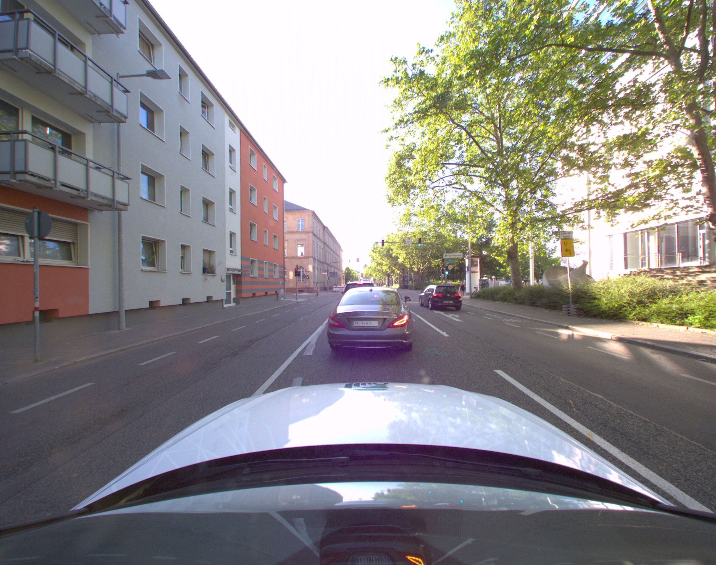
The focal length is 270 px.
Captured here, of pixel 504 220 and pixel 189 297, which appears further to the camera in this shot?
pixel 504 220

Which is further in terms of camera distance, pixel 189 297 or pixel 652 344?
pixel 189 297

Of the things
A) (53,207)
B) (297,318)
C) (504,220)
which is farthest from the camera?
(504,220)

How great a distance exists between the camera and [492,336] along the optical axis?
24.8ft

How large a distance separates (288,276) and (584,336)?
4156 centimetres

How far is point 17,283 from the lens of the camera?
21.5 feet

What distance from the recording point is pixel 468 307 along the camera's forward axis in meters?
16.9

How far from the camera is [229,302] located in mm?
17551

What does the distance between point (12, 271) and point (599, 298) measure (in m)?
17.9

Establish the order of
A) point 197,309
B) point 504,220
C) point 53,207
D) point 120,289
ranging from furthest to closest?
point 504,220 > point 197,309 > point 120,289 > point 53,207

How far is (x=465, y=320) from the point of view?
10668 mm

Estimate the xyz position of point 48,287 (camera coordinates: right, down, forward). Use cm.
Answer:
(-841, 18, 717)

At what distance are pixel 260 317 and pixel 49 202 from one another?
7880 millimetres

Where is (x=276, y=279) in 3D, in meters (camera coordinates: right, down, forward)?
(-8.15, -0.17, 25.23)

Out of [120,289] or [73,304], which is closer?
[73,304]

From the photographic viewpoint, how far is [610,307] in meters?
9.52

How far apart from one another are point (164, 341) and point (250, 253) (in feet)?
42.0

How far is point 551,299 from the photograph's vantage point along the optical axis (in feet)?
41.6

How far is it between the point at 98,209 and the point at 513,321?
1482cm

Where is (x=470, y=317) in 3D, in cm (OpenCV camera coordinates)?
(475, 159, 1188)

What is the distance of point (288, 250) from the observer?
147 ft

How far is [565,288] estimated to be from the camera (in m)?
11.8

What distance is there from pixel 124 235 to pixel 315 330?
757 centimetres
